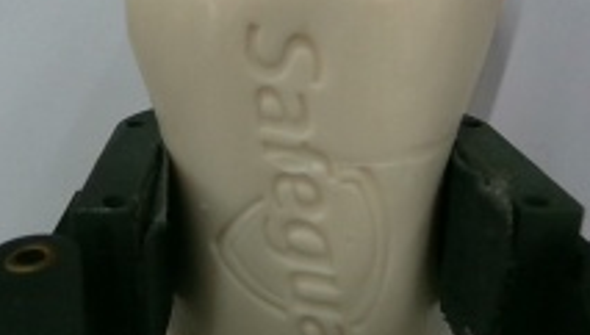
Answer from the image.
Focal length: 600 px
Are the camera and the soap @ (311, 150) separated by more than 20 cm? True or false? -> false
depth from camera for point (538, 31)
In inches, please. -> 8.7 in
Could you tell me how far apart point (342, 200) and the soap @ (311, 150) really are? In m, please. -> 0.008 m
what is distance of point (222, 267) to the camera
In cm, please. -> 8.1 cm
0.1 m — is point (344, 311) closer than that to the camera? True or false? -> true
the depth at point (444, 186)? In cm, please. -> 8.9 cm
